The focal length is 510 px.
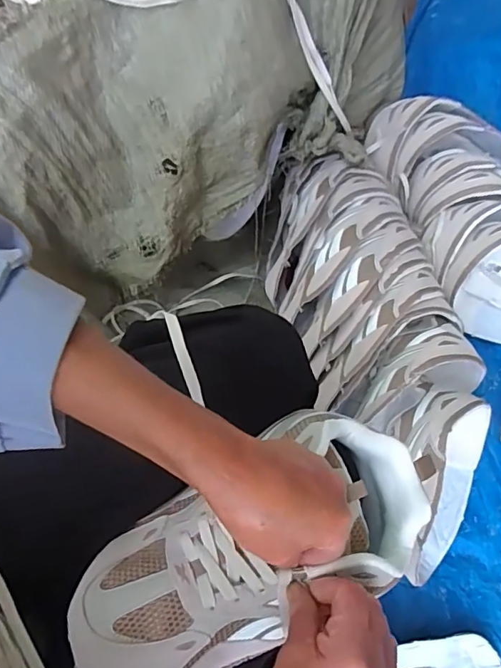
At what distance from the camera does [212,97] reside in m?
0.60

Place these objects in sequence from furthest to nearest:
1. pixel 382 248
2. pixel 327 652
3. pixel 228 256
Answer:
1. pixel 228 256
2. pixel 382 248
3. pixel 327 652

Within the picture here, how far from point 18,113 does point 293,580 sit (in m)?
0.55

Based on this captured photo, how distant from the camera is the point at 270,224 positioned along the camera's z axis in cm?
84.9

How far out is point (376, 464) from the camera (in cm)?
36.2

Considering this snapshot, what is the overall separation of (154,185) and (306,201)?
0.22 metres

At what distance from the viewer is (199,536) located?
320mm

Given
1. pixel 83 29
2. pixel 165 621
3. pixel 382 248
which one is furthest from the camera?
pixel 382 248

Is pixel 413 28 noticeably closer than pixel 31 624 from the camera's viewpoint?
No

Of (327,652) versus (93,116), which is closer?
(327,652)

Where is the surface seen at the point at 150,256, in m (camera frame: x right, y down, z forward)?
(-0.125, -0.093, 0.693)

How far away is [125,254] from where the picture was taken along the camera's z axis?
0.73 metres

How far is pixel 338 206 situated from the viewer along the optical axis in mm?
718

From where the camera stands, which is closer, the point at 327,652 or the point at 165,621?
the point at 327,652

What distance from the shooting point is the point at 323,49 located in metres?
0.69

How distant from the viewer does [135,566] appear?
1.054 feet

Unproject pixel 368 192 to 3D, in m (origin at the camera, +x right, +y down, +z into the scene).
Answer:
(0.163, -0.186, 0.723)

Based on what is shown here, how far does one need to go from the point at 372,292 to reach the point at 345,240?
3.37 inches

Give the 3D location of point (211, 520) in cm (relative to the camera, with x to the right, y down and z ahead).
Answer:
(-2.5, 12.3, 32.3)

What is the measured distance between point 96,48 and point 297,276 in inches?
13.47

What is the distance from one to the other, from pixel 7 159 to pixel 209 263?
33.6cm

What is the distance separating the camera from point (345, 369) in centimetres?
65.6

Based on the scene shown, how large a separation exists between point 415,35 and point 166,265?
0.73 m
